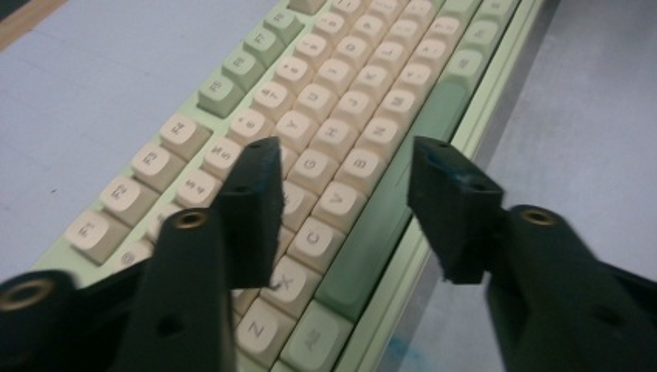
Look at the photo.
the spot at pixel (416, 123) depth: 15.4 centimetres.
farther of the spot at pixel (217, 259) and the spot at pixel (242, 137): The spot at pixel (242, 137).
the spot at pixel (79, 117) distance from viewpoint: 23.0 centimetres.
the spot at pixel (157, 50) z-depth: 25.4 centimetres.
